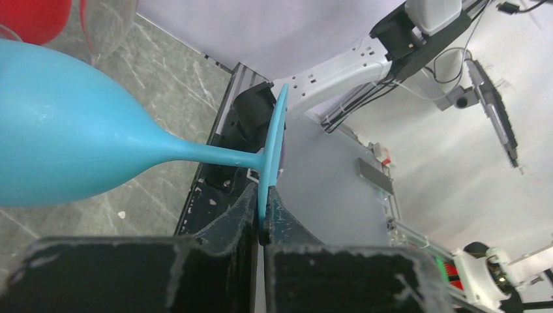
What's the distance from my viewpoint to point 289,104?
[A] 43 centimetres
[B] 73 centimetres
A
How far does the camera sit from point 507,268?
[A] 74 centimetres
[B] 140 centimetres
A
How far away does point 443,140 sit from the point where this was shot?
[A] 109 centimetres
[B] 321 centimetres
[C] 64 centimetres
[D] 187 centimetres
A
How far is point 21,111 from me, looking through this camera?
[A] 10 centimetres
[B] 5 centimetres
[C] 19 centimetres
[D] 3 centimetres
A
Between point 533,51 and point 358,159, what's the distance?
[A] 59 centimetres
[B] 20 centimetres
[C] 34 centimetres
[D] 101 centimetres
A
